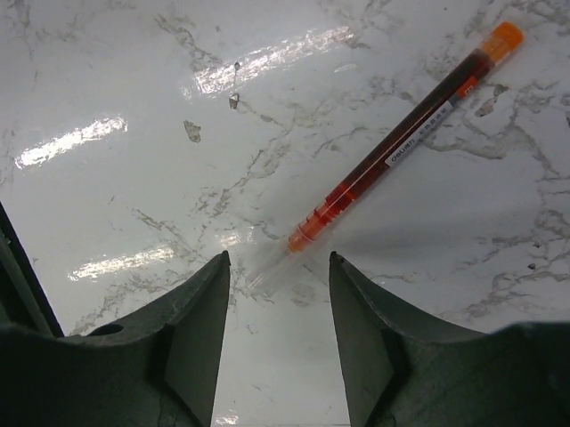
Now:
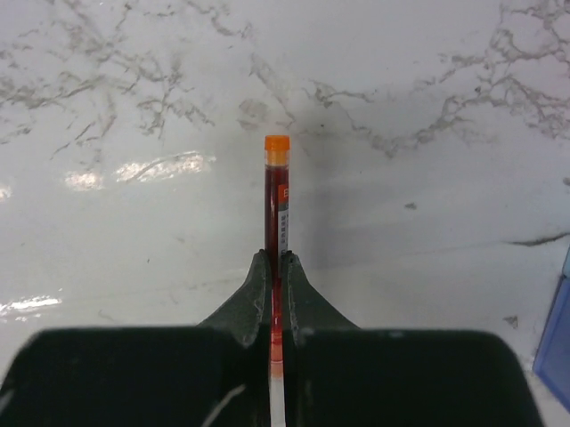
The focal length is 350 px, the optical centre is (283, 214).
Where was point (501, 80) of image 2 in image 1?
[561, 256]
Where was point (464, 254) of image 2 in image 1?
out of view
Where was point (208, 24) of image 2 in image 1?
[260, 233]
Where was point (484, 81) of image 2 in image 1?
[538, 258]
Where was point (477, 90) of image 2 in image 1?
[531, 266]
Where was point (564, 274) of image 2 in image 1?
out of view
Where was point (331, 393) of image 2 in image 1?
on the gripper
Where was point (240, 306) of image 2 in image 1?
on the gripper
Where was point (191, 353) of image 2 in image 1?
on the gripper
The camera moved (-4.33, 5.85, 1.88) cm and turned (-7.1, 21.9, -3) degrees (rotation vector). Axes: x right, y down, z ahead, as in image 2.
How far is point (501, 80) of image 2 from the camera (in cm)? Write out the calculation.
Same point in image 1: (561, 256)
Lens distortion: small
Without the rotation = (561, 256) rotated by (7.1, -21.9, 3) degrees = (385, 217)
Disparity in y = 217 - 80 = 137 px
Pixels from centre = 217 - 214 = 3 px
Depth = (focal length * move down - pixels from centre * move ahead) / disparity = (350 * 5.85 - 3 * 1.88) / 137 = (2047.5 - 5.64) / 137 = 2041.86 / 137 = 14.9 cm
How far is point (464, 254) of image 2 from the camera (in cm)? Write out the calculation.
Same point in image 1: out of view, so can't triangulate
Estimated depth ≈ 18.0 cm
